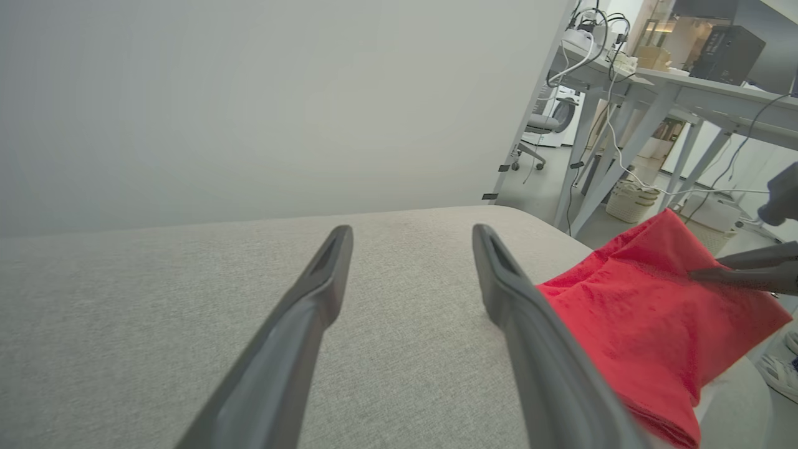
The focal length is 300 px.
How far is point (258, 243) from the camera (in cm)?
34.6
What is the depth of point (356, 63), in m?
0.561
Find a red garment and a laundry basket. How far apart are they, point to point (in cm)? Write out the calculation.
Red garment: pixel (663, 328), depth ≈ 29.0 cm
Laundry basket: pixel (633, 197), depth ≈ 163.3 cm
Gap across the image ≈ 104.3 cm
Depth gap = 163.3 - 29.0 = 134.3 cm
Total distance = √(gap across the image² + depth gap²) = √(104.3² + 134.3²) = 170.0 cm
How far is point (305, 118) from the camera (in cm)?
57.0
